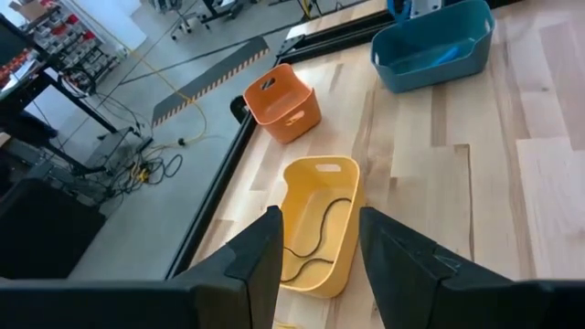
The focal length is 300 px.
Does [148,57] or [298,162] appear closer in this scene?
[298,162]

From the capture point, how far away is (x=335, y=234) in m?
0.349

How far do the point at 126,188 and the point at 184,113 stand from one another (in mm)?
897

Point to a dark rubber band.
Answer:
(321, 233)

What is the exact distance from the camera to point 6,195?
1918 millimetres

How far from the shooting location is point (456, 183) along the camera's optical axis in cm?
32.2

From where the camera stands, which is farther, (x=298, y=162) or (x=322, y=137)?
(x=322, y=137)

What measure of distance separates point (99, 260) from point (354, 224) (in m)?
2.374

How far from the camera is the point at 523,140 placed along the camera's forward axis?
31.6 centimetres

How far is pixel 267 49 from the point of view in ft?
9.751

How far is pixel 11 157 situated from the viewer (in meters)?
2.262

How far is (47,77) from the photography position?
2462 mm

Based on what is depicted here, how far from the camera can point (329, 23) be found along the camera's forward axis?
68.4 cm

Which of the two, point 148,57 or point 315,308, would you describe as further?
point 148,57

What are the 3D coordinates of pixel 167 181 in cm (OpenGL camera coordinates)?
(-99.8, -11.0, -231.2)

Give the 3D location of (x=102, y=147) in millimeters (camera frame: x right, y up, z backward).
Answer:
(-2000, 205, -3055)

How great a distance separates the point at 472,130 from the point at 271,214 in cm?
34.2

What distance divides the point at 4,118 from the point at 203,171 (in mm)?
1503
